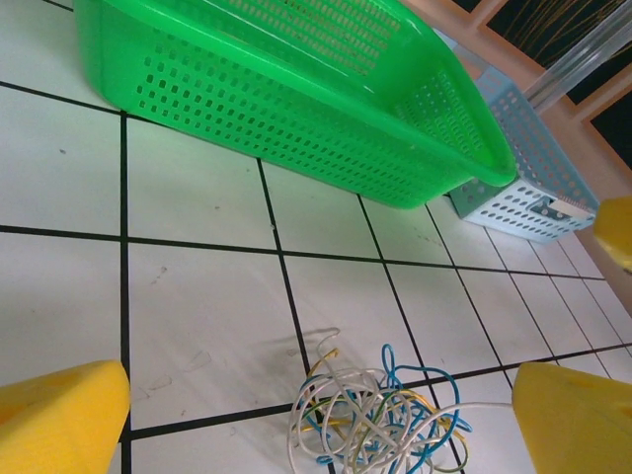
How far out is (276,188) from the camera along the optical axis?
1.000 ft

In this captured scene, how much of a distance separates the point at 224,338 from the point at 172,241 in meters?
0.065

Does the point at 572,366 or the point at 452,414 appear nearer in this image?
the point at 452,414

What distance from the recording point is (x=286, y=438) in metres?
0.202

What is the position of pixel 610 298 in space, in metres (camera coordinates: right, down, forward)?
(0.441, 0.088, 0.575)

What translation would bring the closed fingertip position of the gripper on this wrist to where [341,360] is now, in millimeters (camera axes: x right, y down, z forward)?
(16, 43, 154)

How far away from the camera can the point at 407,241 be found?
0.364 metres

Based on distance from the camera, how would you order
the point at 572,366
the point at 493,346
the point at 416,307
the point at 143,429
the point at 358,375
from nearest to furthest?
the point at 143,429
the point at 358,375
the point at 416,307
the point at 493,346
the point at 572,366

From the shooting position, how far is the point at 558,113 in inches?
29.89

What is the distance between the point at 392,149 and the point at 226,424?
0.210 meters

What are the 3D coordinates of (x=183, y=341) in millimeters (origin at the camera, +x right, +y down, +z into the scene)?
(-68, 53, 201)

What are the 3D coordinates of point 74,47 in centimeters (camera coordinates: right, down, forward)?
(-16.7, -13.4, 27.0)

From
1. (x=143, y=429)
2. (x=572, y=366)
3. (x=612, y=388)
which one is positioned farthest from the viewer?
(x=572, y=366)

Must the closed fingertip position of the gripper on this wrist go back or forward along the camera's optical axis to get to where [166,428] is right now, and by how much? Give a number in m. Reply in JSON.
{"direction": "forward", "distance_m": 0.081}

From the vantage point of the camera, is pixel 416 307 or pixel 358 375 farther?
pixel 416 307

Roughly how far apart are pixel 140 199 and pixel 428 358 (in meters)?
0.229

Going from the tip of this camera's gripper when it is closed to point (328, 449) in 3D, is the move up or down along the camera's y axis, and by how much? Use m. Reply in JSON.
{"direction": "down", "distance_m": 0.072}

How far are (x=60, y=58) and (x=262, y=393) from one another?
0.253 m

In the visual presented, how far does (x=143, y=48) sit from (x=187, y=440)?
203 millimetres

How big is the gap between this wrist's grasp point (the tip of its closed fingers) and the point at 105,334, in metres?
0.134

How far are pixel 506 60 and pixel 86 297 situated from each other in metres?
0.772

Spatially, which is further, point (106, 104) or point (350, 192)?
point (350, 192)

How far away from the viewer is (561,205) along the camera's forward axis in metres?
0.422

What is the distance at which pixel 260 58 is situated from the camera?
20.2cm

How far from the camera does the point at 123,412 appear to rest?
0.093 meters

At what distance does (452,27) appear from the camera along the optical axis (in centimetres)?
61.5

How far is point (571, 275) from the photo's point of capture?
1.775 ft
